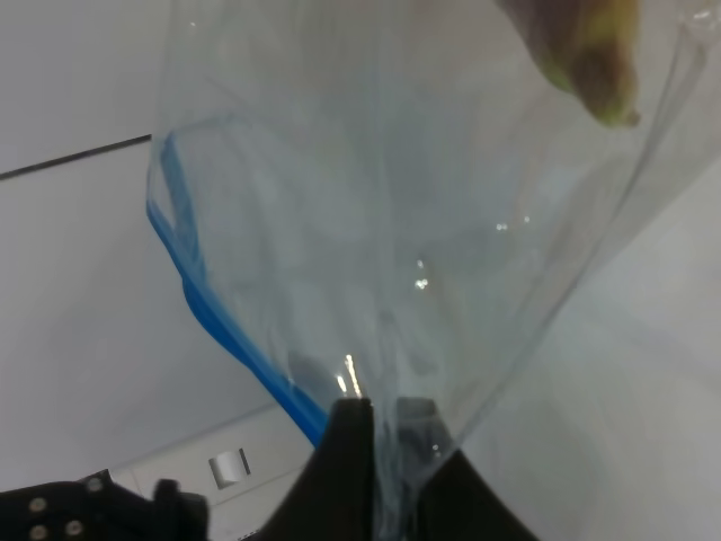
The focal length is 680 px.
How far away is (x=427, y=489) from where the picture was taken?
8.7 centimetres

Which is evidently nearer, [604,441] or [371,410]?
[371,410]

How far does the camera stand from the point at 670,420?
30.1cm

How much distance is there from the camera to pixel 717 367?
266 mm

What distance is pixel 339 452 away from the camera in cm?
9.6

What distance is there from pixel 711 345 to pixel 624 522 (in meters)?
0.14

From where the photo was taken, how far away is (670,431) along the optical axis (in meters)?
0.30

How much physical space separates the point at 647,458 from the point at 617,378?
40mm

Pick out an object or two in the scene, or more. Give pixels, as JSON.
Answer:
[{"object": "blue strip", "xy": [214, 315]}]

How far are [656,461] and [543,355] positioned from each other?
8.5cm

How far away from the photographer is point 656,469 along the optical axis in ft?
1.06

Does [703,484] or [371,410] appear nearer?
[371,410]

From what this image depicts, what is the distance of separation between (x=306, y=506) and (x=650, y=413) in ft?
0.89

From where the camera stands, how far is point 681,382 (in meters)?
0.29

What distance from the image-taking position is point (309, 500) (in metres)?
0.09

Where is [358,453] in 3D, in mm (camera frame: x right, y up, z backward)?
(0, -25, -95)

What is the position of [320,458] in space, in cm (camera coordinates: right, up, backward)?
(-0.5, -2.6, -9.5)
